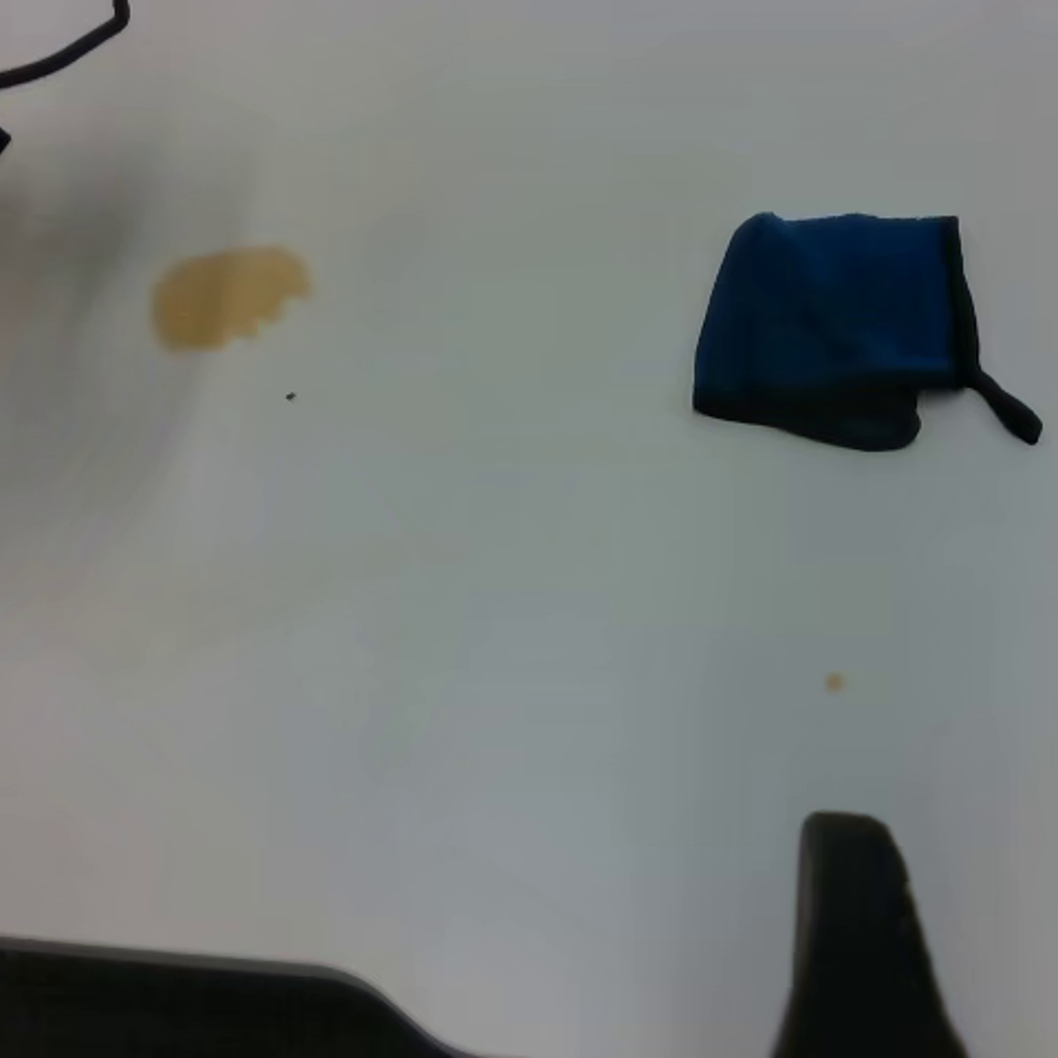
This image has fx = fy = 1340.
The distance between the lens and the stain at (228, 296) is sixty-two centimetres.
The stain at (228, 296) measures seven centimetres across.
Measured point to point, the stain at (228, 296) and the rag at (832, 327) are twenty-eight centimetres apart.
